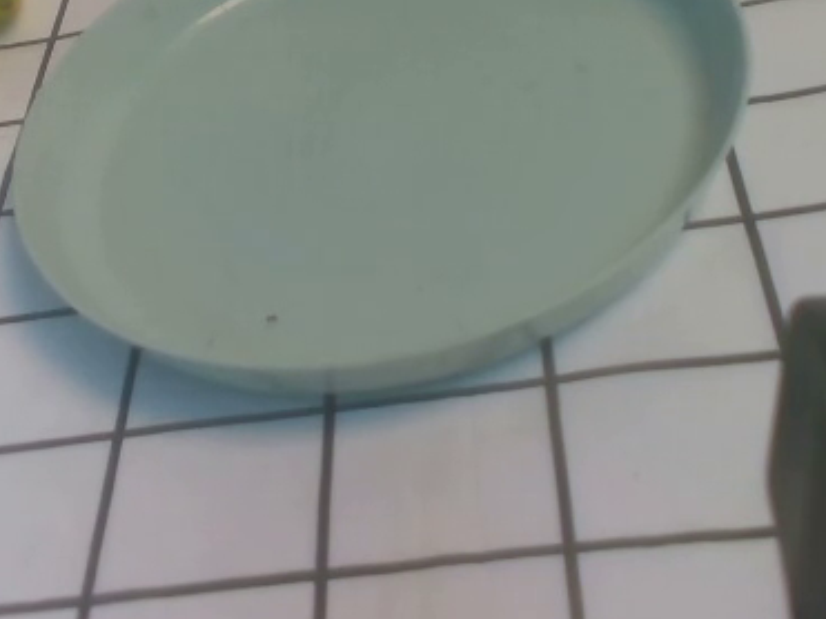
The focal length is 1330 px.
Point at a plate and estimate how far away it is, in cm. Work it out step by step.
Location: (404, 123)
Edge pixels: (23, 234), (744, 42)
Span in the image = sqrt((744 - 23)^2 + (234 - 42)^2) = 746 px
Real span: about 18.0 cm
Distance = focal length * real span / span in the image = 1330 * 18.0 / 746 = 32.1 cm
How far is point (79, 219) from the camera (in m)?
0.338
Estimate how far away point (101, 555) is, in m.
0.268
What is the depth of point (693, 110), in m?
0.321
